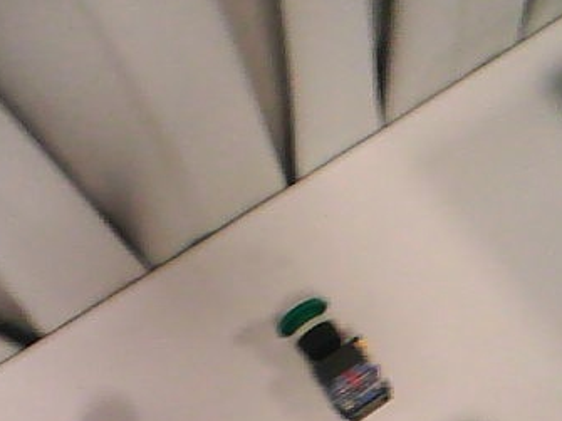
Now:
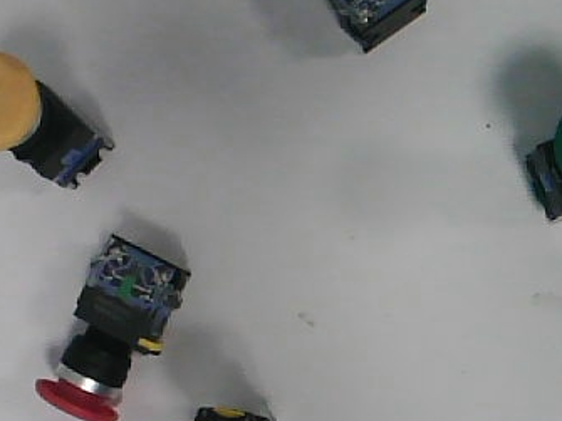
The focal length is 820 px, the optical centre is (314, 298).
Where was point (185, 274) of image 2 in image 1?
out of view
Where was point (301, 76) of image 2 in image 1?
out of view
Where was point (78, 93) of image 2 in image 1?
out of view
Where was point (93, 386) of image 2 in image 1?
out of view
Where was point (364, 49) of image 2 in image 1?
out of view
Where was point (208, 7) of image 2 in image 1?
[240, 394]
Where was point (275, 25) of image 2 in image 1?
[288, 407]
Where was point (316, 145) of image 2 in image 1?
out of view
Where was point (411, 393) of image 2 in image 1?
out of view
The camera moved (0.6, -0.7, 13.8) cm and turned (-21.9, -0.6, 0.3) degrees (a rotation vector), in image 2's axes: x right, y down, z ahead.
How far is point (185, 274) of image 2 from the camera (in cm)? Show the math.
In image 1: out of view, so can't triangulate
Depth by eye ≈ 36.8 cm
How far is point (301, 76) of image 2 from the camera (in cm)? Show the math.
In image 1: out of view, so can't triangulate
Depth by eye ≈ 37.8 cm
